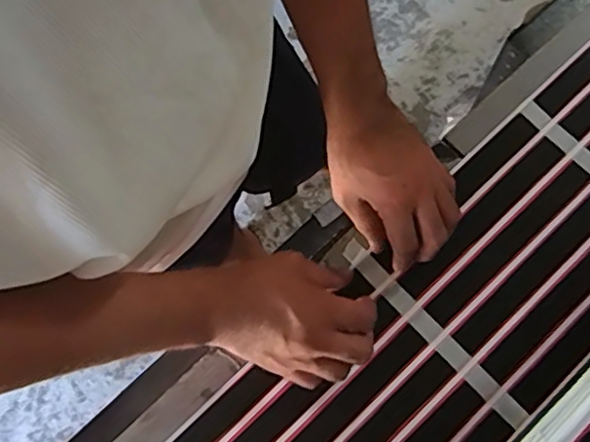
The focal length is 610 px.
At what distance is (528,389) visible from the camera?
0.525 meters

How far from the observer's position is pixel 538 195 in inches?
22.42

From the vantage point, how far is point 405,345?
0.552m

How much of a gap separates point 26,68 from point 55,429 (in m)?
1.245

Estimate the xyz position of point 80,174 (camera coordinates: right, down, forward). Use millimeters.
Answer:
(-103, -24, 312)

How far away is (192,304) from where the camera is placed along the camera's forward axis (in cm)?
46.3

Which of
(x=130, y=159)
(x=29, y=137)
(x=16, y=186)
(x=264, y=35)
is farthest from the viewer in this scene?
(x=264, y=35)

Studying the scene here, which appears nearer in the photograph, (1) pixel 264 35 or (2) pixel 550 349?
(1) pixel 264 35

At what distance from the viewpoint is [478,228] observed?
0.576 m

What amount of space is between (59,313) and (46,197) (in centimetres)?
12.7

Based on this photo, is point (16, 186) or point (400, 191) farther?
point (400, 191)

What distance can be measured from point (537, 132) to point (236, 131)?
331 millimetres

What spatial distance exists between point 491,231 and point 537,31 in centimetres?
23.4

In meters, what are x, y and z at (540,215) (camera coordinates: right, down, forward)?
(0.241, -0.006, 0.566)

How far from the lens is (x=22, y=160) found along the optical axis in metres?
0.276

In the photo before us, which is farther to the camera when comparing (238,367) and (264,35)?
(238,367)

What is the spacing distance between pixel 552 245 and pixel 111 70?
0.436 meters

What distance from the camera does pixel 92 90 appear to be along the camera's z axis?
298mm

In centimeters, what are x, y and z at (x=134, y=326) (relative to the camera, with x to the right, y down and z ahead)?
(-10.8, 7.2, 43.9)

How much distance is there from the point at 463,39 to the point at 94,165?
1.319 m

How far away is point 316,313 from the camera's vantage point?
19.21 inches

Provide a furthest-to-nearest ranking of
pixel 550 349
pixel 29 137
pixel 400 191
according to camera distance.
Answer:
pixel 550 349, pixel 400 191, pixel 29 137

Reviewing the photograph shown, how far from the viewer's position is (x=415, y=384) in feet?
1.801
